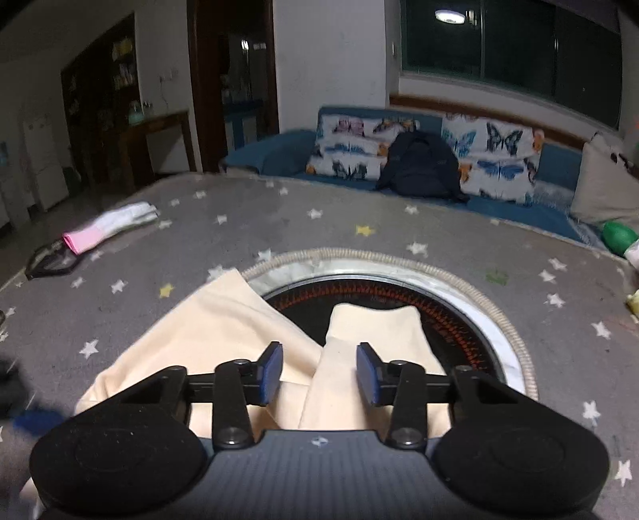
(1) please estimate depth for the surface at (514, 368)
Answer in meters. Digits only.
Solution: 0.199
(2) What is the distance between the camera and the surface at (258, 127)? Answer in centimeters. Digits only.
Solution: 324.1
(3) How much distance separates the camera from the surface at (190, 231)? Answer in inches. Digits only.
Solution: 15.7
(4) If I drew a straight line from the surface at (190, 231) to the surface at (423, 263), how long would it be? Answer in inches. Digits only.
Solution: 12.5
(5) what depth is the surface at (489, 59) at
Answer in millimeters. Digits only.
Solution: 1603
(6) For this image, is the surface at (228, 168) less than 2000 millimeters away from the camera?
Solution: Yes
